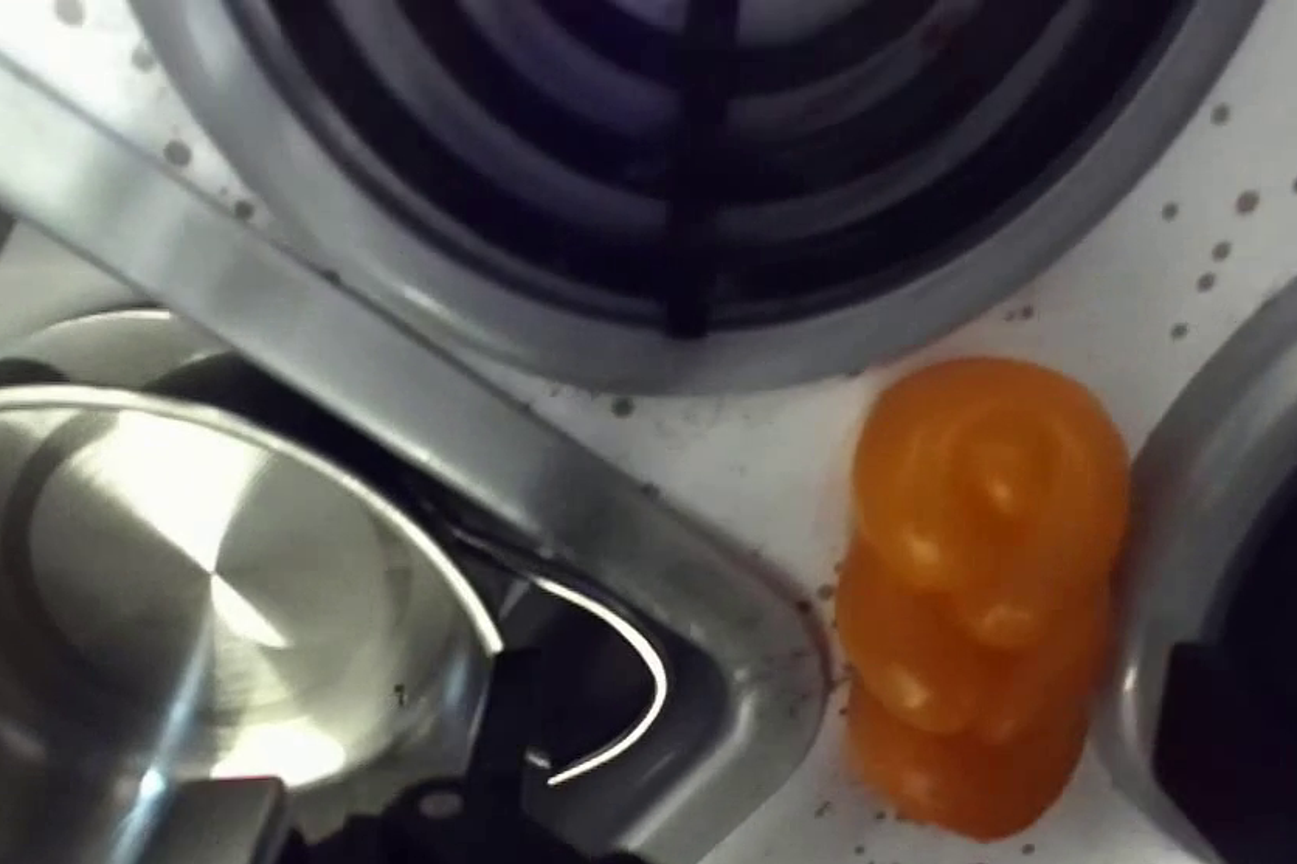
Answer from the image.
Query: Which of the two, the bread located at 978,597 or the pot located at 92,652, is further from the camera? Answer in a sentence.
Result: Of the bread located at 978,597 and the pot located at 92,652, the more distant from the viewpoint is the pot.
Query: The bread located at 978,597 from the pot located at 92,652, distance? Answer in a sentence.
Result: The direct distance between the bread located at 978,597 and the pot located at 92,652 works out to 18 cm.
